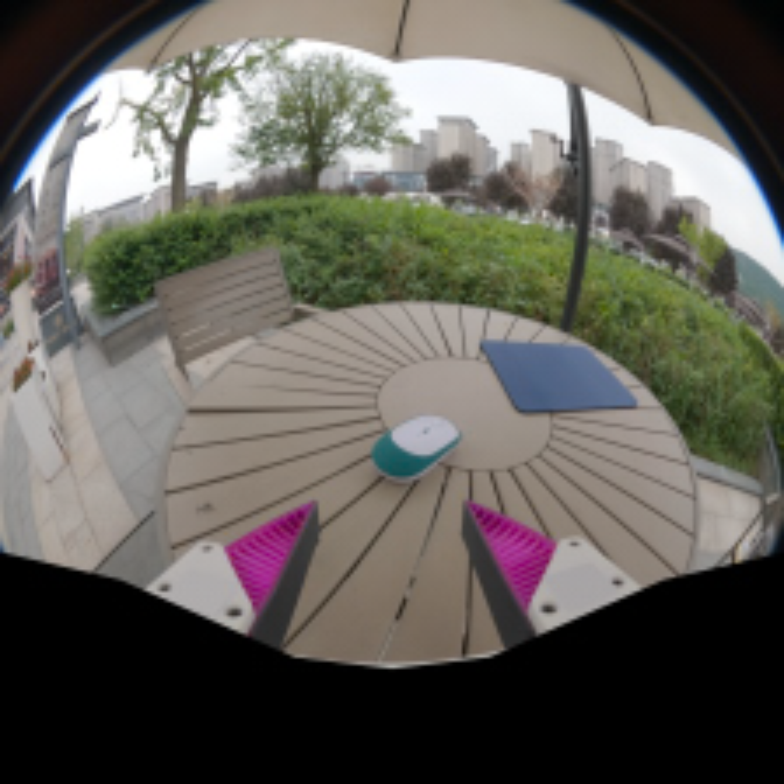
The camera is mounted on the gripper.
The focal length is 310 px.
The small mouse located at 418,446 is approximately 4.9cm in width.
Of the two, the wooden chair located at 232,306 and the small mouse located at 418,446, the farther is the wooden chair.
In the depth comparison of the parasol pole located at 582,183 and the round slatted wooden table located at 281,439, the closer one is the round slatted wooden table.
